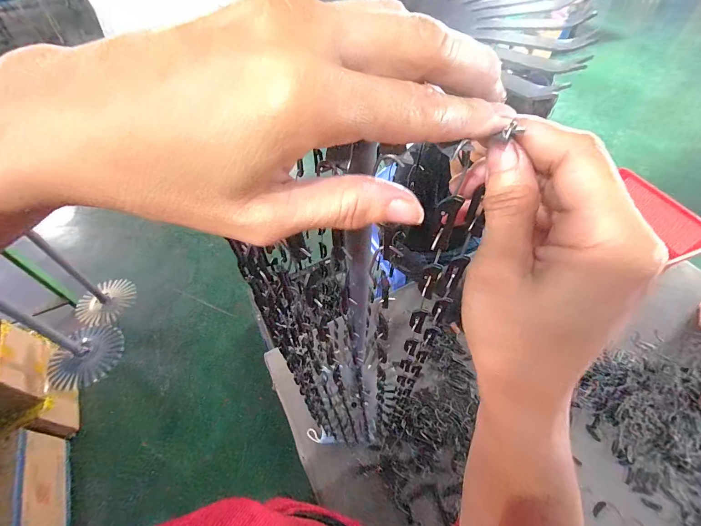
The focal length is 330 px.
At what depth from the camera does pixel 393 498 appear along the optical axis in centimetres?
66.5

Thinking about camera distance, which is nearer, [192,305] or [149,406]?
[149,406]

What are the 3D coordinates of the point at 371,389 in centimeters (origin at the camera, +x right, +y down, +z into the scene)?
(4.8, 28.7, 74.7)

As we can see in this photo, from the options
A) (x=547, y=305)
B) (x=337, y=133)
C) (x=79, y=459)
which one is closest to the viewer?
(x=337, y=133)

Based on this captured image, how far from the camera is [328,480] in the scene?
2.211ft

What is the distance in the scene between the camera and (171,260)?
1963 mm

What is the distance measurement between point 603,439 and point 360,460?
53.1cm

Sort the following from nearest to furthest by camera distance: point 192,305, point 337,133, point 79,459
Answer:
point 337,133
point 79,459
point 192,305

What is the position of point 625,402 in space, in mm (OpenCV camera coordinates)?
(621, 315, 743)

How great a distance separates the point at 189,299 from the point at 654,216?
2020 millimetres

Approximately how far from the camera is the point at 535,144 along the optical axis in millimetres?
123

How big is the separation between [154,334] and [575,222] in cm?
187.6

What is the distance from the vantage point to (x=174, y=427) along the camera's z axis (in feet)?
4.814

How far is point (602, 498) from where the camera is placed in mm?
663

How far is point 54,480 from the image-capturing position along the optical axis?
1.182 m

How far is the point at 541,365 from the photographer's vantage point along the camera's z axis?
0.122 metres

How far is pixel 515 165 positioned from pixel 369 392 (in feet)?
2.293

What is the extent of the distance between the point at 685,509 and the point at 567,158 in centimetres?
95.9

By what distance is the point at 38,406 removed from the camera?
1.175 metres

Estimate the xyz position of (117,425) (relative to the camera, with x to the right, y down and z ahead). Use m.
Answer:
(-0.999, 0.698, 1.413)

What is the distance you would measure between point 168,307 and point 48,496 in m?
0.843

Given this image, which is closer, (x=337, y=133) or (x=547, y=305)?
(x=337, y=133)

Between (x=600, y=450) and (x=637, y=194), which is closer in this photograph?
(x=600, y=450)
